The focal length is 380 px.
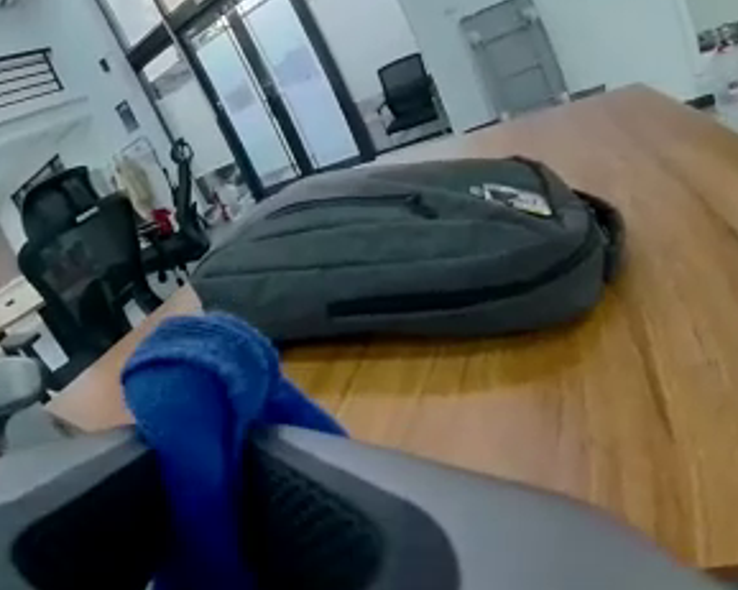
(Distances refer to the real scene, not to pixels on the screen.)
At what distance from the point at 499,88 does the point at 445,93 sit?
495 millimetres

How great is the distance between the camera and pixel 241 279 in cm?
40.8

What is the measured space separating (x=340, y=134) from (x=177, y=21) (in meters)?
2.600

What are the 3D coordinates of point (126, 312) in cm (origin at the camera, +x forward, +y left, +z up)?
(115.2, 81.5, -8.6)

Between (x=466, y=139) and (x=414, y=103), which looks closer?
(x=466, y=139)

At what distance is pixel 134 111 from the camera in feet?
13.897

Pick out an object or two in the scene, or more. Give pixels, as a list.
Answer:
- cloth [200, 374]

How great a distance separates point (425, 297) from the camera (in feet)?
1.153

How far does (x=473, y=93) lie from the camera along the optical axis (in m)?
3.480

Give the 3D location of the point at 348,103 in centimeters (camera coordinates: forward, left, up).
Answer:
(406.0, 11.4, 208.9)

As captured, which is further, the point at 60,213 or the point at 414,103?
the point at 414,103

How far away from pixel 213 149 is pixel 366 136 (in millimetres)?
2167

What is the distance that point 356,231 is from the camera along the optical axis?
1.234 feet

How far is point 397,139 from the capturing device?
408.5 centimetres

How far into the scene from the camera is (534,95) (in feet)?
10.789

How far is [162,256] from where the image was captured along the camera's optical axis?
2162 mm

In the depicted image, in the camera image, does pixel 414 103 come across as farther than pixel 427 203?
Yes

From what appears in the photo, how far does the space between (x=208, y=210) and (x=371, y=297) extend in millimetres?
5264
